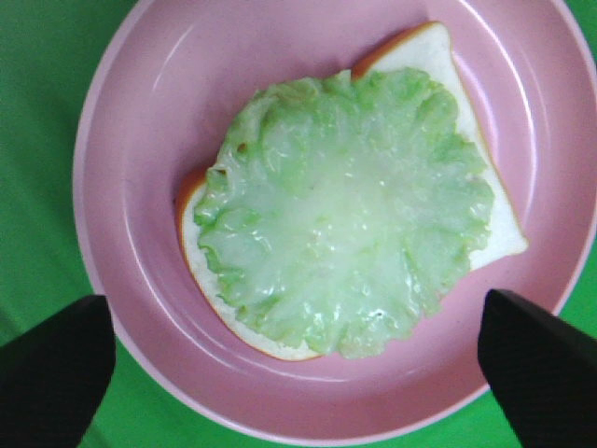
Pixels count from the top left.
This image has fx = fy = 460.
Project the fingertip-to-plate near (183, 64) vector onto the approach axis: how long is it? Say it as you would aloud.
seven centimetres

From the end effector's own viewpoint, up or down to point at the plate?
up

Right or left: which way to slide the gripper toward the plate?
left

